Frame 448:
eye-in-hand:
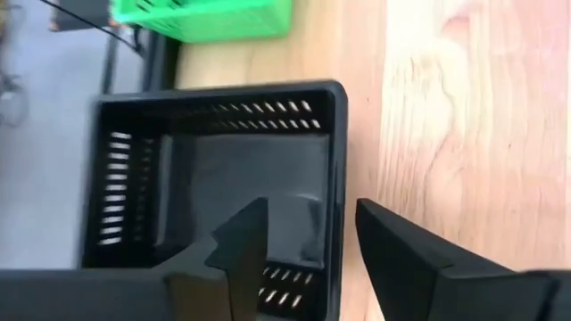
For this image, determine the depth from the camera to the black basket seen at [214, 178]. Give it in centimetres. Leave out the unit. 19.7
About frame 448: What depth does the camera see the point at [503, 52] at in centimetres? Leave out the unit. 15.8
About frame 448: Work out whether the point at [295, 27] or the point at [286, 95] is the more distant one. point at [295, 27]
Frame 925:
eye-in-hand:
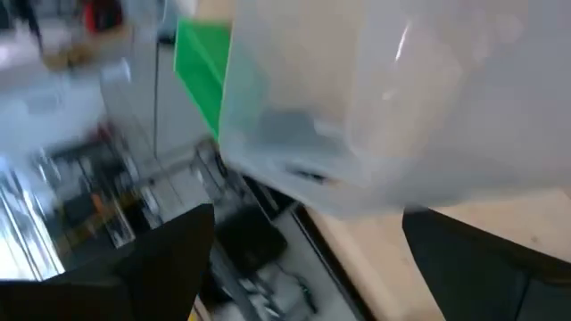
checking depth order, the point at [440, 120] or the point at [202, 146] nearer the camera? point at [440, 120]
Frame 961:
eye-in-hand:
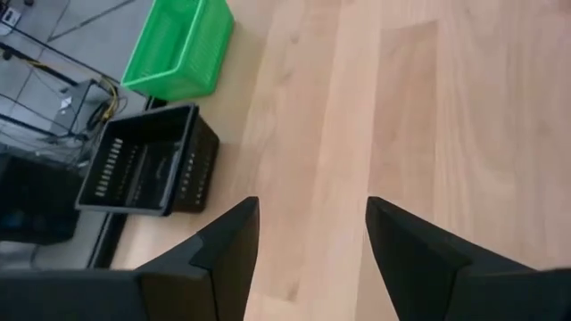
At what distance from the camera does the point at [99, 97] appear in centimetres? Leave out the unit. 252.3
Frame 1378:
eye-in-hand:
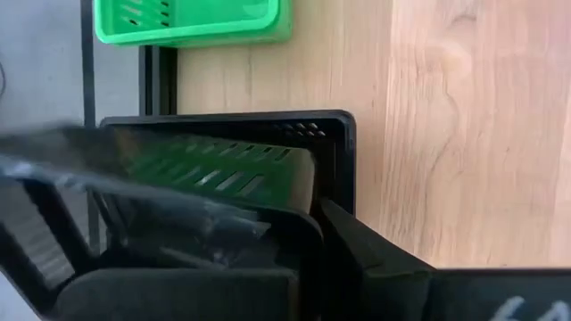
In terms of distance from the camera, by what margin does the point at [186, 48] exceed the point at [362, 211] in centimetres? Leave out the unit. 2.8
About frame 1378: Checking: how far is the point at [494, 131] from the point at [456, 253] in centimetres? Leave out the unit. 7.4
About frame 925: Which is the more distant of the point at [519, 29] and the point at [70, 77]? point at [70, 77]
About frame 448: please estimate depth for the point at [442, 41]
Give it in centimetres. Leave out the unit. 16.9
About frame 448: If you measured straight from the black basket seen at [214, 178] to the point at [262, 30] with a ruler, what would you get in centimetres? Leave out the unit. 10.4
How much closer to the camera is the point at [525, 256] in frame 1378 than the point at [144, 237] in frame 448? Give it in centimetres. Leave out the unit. 4.2
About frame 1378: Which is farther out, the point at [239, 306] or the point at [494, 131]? point at [494, 131]
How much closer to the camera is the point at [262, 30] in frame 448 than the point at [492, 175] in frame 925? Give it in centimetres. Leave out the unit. 3.4
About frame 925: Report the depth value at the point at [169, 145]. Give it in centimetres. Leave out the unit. 403.7
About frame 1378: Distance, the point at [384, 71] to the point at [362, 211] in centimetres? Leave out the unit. 8.8
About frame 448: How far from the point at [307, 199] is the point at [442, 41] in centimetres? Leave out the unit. 12.3
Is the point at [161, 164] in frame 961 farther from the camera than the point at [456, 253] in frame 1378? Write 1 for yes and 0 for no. 1
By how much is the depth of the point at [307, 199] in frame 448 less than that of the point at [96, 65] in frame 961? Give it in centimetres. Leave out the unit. 272.2
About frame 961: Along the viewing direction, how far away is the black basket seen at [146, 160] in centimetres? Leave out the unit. 36.9
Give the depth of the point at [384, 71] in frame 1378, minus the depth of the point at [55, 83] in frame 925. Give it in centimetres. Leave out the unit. -436.5
